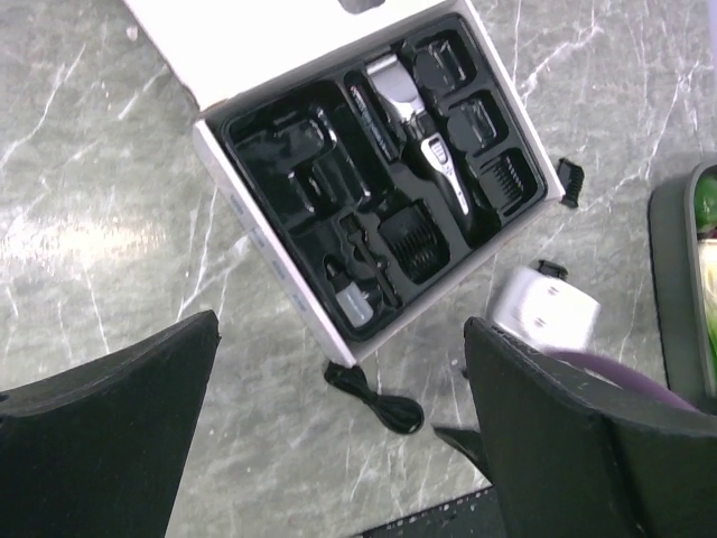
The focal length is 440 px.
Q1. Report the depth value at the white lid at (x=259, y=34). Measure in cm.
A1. I'd estimate 31cm.

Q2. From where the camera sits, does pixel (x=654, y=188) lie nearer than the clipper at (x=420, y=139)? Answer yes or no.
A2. no

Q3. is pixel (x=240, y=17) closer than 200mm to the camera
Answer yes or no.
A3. no

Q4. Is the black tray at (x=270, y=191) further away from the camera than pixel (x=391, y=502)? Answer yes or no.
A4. no

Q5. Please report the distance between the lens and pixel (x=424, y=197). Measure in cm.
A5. It's roughly 37cm from the lens.

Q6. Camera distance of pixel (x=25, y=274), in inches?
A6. Roughly 12in.

